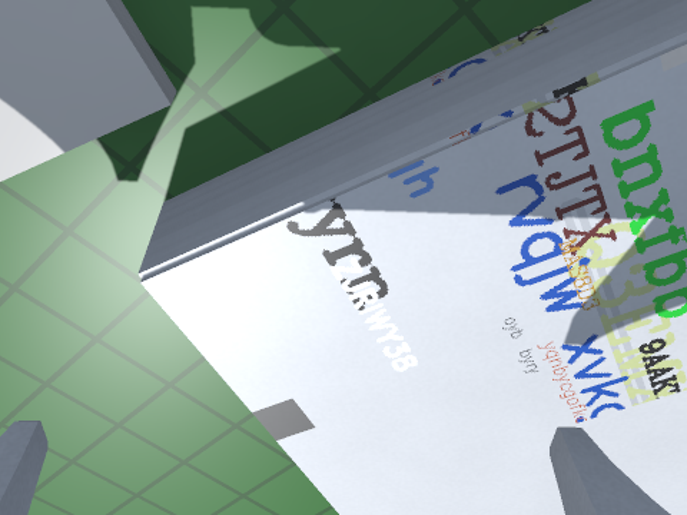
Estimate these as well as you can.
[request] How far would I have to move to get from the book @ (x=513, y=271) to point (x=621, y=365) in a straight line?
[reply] 0.030 m.
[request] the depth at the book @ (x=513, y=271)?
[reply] 0.105 m.
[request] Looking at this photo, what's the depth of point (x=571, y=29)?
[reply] 0.099 m.
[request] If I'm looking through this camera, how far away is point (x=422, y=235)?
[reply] 0.101 m.
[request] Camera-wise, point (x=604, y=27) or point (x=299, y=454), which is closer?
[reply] Point (x=604, y=27).
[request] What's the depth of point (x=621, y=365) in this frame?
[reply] 0.118 m.
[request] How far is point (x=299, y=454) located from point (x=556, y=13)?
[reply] 0.088 m.
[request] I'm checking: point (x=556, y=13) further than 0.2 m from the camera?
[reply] No.
